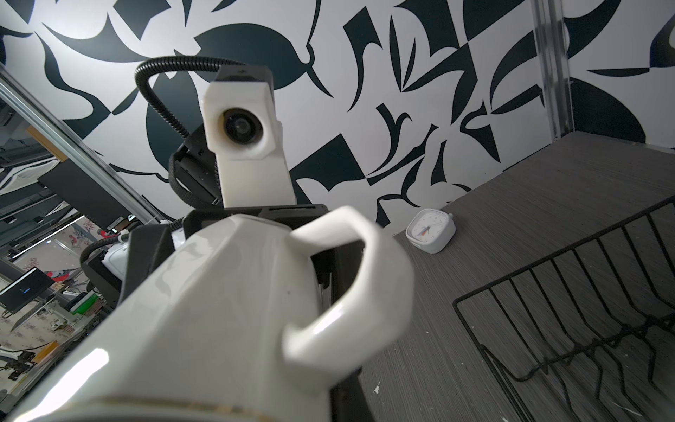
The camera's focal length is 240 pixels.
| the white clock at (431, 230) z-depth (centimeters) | 53.9 |
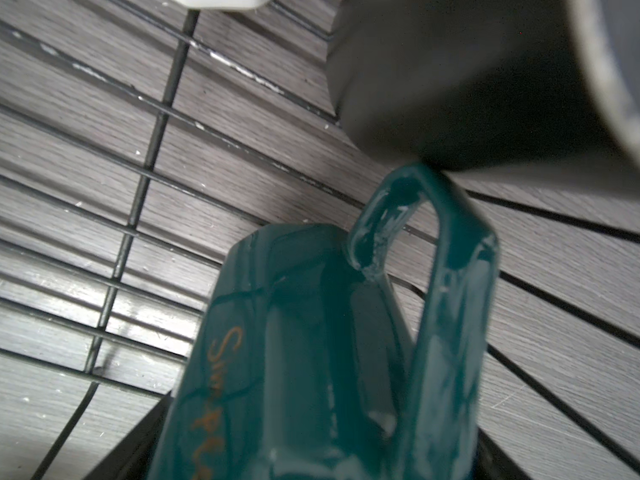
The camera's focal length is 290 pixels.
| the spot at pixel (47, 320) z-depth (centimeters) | 13.9 |
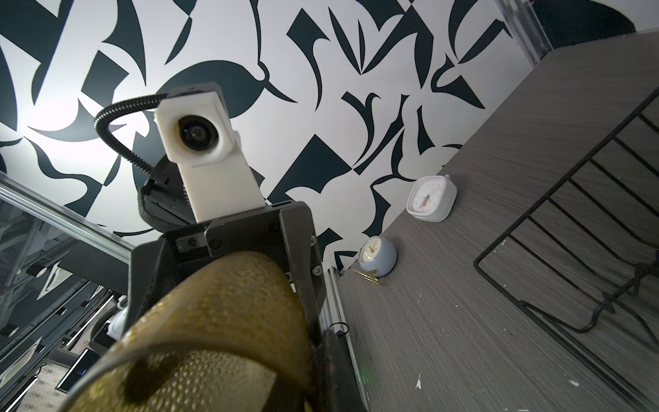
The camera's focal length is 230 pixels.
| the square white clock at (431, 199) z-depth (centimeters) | 49.1 |
